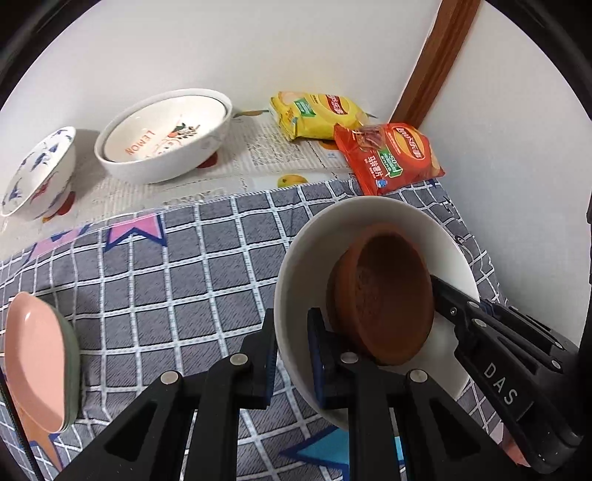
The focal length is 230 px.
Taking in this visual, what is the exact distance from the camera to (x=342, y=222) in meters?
0.12

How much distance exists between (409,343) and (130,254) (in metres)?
0.26

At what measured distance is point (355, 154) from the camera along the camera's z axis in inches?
10.66

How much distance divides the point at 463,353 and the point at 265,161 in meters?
0.30

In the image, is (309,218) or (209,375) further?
(309,218)

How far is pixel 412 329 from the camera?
0.358 feet

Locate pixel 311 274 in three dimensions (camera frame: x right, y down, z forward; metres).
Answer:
(0.010, 0.009, 0.115)

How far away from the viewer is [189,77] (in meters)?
0.26

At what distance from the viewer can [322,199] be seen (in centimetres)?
27.0

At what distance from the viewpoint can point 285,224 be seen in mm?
246

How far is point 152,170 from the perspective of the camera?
0.656 ft

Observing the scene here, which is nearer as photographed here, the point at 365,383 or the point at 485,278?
the point at 365,383

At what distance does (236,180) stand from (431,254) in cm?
22.5

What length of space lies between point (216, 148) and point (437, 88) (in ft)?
1.70

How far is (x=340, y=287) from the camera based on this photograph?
0.10 meters

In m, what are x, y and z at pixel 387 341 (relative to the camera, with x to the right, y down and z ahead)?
(0.051, 0.045, 0.108)

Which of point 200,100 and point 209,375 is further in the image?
point 200,100

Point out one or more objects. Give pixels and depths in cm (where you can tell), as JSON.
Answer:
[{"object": "lemon bowl", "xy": [163, 137], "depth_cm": 27.7}, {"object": "white bowl", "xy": [296, 281]}, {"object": "brown dish", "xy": [385, 300], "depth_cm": 12.4}, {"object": "checked cloth", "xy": [178, 266], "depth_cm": 20.7}]
